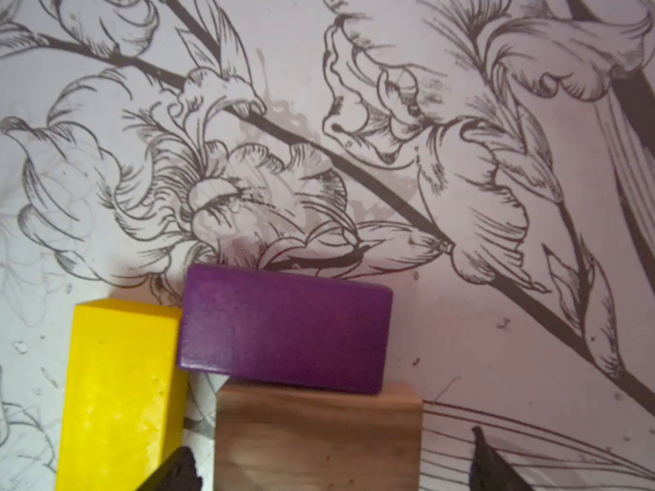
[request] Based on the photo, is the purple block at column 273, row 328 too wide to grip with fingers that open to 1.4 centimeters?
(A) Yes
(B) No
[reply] (A) Yes
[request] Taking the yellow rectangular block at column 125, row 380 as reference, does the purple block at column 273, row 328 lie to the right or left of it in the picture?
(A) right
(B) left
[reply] (A) right
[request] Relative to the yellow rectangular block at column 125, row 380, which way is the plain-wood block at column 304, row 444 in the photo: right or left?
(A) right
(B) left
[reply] (A) right
